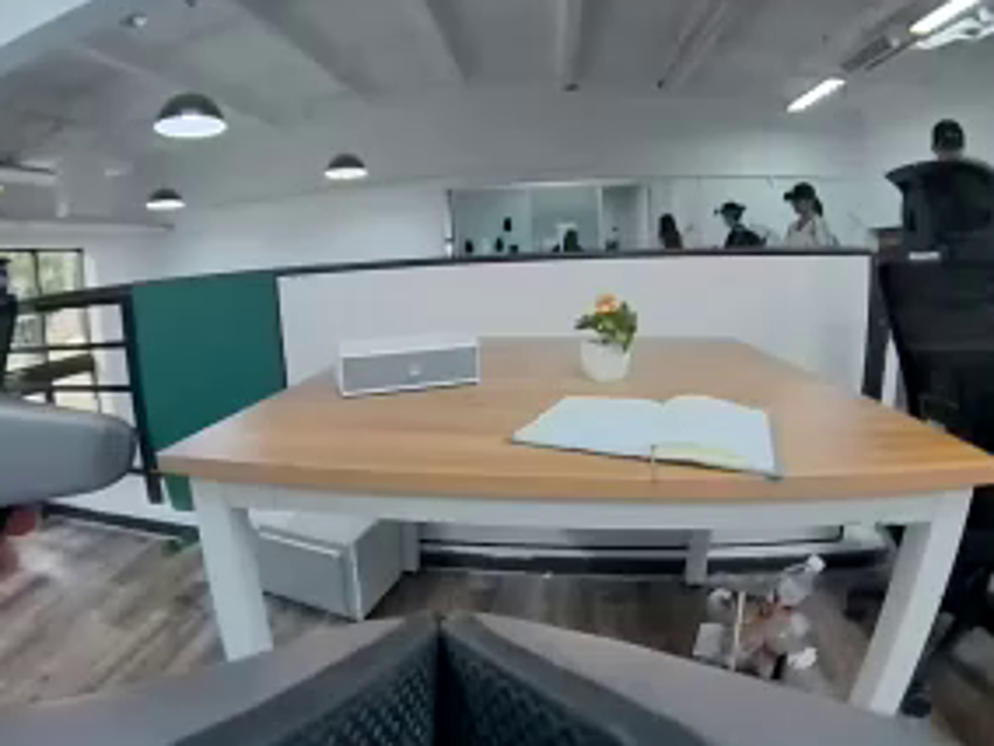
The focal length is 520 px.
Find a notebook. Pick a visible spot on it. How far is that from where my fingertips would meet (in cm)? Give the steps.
Where the fingertips would meet: at (406, 601), depth ≈ 10.7 cm
Notebook: at (656, 439), depth ≈ 57.2 cm
Ahead = object depth - fingertip depth = 57.2 - 10.7 = 46.5 cm
Right of the fingertips ≈ 25.5 cm
Down from the fingertips ≈ 4.5 cm
Distance = √(ahead² + right² + down²) = √(46.5² + 25.5² + 4.5²) = 53.2 cm
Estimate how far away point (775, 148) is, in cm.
525.9
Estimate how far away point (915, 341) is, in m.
0.956
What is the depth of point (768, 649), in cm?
78.0
